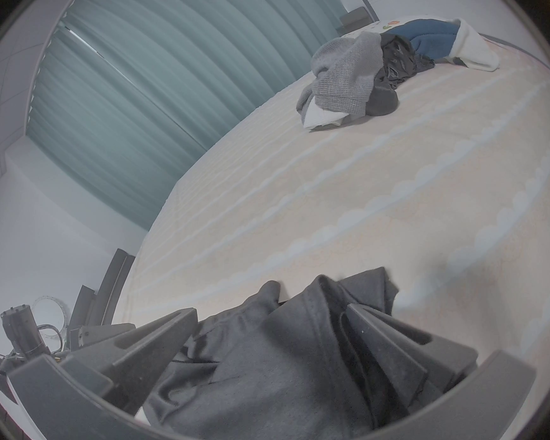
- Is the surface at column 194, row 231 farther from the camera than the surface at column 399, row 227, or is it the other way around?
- the surface at column 194, row 231
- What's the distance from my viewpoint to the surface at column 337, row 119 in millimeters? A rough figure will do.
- ~226 millimetres
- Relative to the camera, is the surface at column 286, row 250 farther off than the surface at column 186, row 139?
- no
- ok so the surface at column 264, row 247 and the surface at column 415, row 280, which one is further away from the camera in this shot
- the surface at column 264, row 247
